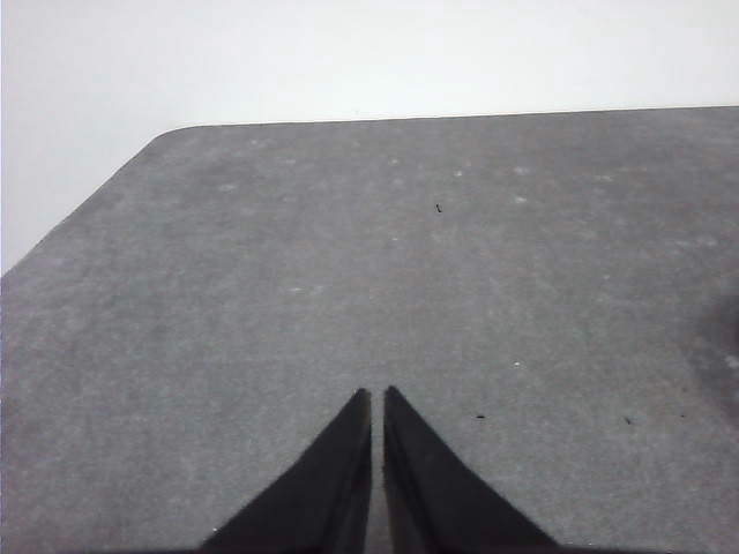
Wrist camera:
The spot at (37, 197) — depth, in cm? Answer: Approximately 72.7cm
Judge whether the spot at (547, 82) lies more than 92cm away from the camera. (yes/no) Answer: No
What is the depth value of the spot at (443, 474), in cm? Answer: Approximately 8.3cm
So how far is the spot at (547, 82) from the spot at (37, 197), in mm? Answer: Approximately 701mm
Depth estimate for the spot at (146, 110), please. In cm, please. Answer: Approximately 67.4cm
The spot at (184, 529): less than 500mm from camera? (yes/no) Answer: Yes
